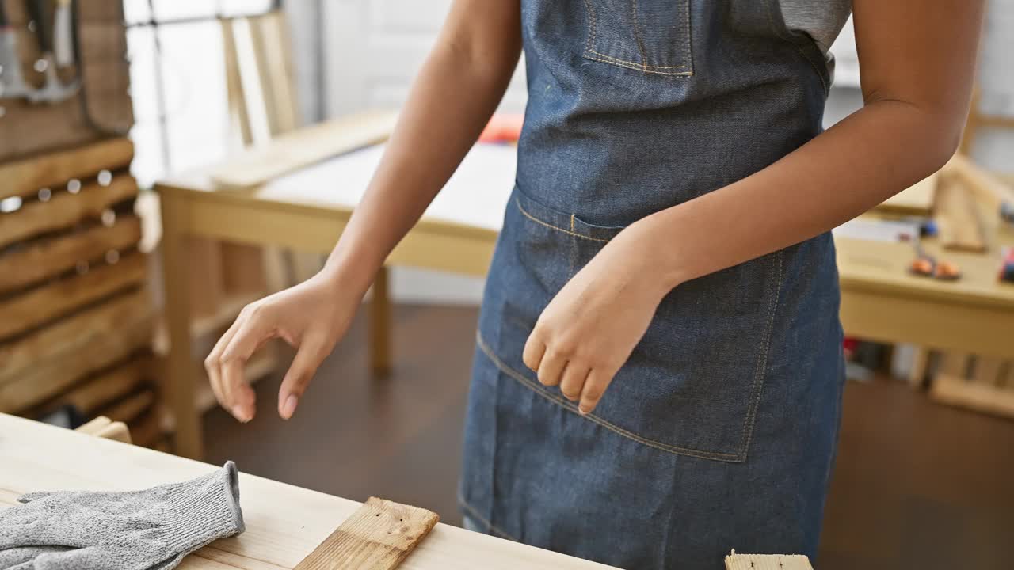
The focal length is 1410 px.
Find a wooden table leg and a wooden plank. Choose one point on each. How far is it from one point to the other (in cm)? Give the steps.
Wooden table leg: pixel (178, 330), depth ~ 332.3 cm
Wooden plank: pixel (304, 149), depth ~ 357.5 cm
Difference in the image plane ~ 51.8 cm
Depth difference = 357.5 - 332.3 = 25.2 cm
Straight-line distance = sqrt(difference in the image plane**2 + depth difference**2) = sqrt(51.8**2 + 25.2**2) = 57.6 cm
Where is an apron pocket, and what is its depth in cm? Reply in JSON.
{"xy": [672, 352], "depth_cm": 161.9}
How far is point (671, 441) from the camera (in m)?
1.64
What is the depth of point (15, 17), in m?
2.81
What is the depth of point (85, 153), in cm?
301.9
